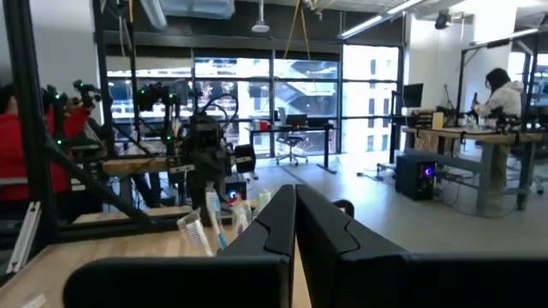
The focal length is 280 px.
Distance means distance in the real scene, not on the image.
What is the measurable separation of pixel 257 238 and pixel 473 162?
3398 mm

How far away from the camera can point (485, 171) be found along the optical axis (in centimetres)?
270.9

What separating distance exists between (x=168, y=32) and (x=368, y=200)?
3.68 m

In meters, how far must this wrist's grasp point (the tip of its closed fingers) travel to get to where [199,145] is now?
0.49

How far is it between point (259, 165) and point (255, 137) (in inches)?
18.57

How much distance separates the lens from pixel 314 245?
79mm

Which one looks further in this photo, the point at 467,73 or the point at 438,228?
the point at 467,73

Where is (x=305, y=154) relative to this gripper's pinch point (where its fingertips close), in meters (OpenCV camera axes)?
(0.557, 0.034, 4.726)

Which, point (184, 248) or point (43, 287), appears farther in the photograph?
point (184, 248)

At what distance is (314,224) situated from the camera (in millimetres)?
78

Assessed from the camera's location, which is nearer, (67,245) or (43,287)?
(43,287)

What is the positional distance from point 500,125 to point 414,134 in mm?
939

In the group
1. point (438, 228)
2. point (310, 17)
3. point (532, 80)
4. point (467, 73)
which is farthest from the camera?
point (310, 17)

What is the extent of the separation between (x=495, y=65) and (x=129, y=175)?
13.701 ft

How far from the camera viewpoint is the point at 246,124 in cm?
470.2

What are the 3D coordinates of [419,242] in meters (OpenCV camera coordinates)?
(1.180, 0.734, 2.227)

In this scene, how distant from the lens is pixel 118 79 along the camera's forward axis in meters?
3.65

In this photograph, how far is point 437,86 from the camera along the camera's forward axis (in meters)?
4.99

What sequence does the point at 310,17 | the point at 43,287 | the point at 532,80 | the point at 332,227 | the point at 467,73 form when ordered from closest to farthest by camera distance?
the point at 332,227
the point at 43,287
the point at 532,80
the point at 467,73
the point at 310,17

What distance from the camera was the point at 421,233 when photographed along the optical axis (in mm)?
2370

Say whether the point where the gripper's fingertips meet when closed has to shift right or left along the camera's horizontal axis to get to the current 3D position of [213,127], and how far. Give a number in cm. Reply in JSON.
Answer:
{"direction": "left", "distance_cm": 13.4}

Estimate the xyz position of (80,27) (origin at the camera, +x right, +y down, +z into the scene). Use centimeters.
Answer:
(-221.0, -142.0, 317.1)

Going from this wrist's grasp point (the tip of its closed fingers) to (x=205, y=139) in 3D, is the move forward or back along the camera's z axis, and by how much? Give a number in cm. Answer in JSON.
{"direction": "forward", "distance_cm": 47.4}

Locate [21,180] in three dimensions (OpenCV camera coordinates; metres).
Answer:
(-1.488, 0.177, 1.640)

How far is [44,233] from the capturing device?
0.64 m

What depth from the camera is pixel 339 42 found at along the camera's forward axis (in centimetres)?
480.0

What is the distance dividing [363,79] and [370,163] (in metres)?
1.57
